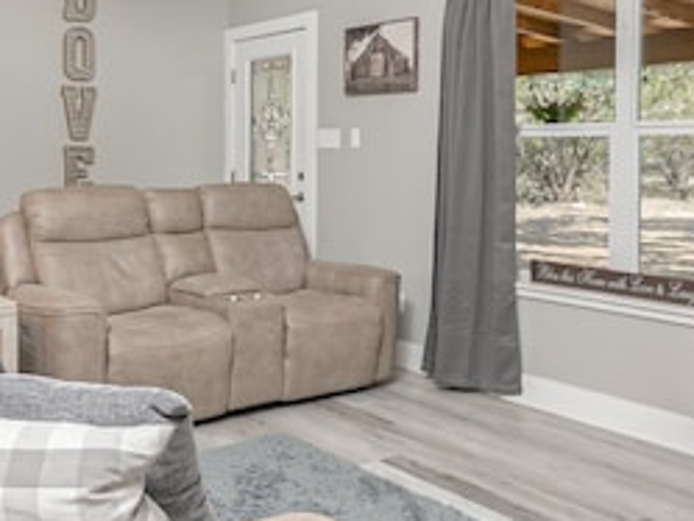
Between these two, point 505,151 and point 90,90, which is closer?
point 505,151

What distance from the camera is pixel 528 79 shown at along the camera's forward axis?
4422 mm

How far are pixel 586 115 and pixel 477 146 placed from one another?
51 centimetres

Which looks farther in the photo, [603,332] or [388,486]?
[603,332]

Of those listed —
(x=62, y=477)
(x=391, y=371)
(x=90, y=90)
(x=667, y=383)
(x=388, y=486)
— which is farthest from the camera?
(x=90, y=90)

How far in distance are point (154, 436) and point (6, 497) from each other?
22 cm

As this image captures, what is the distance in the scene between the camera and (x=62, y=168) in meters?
5.43

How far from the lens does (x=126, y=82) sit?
568 centimetres

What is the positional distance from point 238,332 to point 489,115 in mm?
1598

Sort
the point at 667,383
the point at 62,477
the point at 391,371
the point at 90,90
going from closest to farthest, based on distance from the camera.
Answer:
the point at 62,477
the point at 667,383
the point at 391,371
the point at 90,90

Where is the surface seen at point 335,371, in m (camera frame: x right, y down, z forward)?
(-0.07, 0.53, 4.32)

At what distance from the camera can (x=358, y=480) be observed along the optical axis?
3235mm

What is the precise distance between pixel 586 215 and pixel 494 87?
736mm

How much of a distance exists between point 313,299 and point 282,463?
1234 millimetres

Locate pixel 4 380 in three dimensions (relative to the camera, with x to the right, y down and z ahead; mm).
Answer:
(-611, 212, 1522)

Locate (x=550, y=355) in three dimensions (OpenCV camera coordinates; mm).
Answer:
(922, 424, 4267)

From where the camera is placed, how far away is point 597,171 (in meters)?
4.20

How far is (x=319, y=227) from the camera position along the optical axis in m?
5.49

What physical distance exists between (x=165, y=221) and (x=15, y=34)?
1.72 m

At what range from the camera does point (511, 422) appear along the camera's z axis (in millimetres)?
4071

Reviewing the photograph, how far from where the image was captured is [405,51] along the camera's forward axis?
480cm

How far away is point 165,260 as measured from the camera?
177 inches
